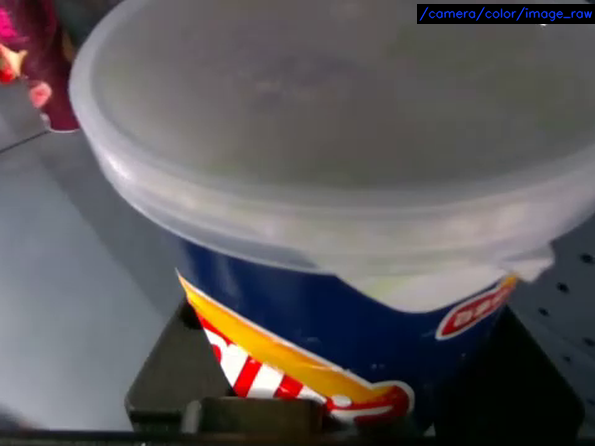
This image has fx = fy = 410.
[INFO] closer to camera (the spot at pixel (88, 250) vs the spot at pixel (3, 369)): The spot at pixel (3, 369)
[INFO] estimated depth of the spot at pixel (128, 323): 29.8cm
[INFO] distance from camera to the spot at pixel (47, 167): 43.2cm
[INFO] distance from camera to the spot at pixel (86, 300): 31.3cm
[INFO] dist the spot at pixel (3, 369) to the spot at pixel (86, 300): 6.7cm
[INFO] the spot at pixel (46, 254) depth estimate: 34.7cm
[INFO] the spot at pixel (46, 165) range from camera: 43.5cm
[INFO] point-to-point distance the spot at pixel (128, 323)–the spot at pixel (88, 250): 9.0cm
